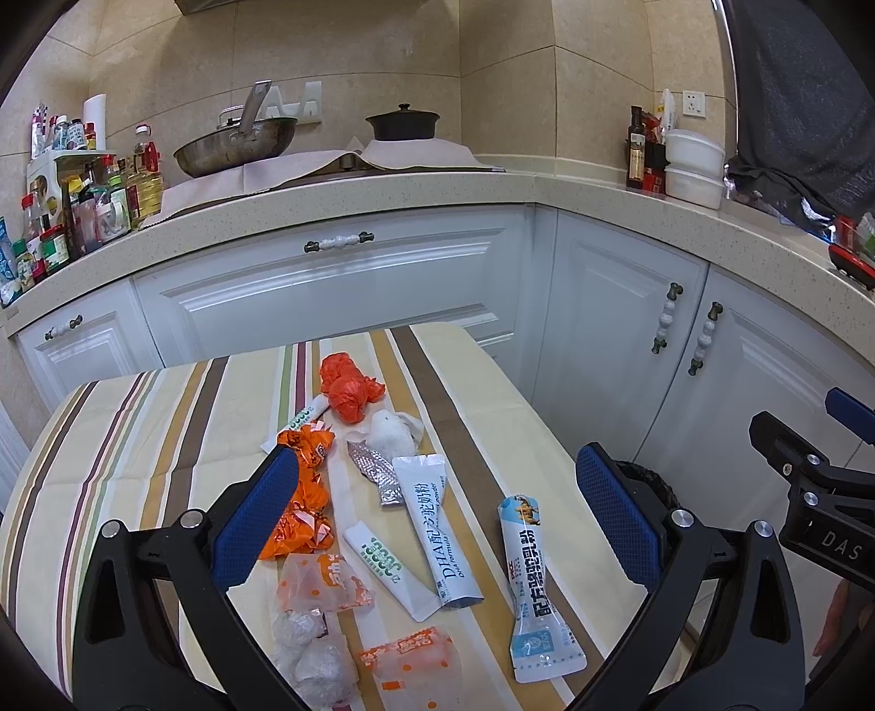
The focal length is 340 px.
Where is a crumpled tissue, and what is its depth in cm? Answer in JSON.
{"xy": [388, 429], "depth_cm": 28.1}
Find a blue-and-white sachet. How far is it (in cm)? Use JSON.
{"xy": [533, 590], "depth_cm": 16.0}
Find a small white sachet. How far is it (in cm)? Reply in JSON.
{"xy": [383, 563], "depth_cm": 19.8}
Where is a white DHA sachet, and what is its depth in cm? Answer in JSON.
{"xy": [435, 530], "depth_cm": 20.2}
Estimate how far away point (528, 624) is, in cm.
14.8
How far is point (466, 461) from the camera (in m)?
0.289
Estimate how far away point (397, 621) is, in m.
0.168
